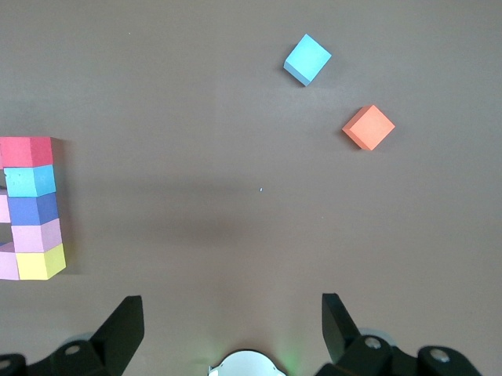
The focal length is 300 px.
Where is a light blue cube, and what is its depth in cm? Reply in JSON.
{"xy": [307, 59], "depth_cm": 54.4}
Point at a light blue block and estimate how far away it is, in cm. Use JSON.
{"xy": [27, 182], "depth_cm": 60.1}
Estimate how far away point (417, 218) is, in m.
0.650
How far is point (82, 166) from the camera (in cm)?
65.4
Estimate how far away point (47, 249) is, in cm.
64.0
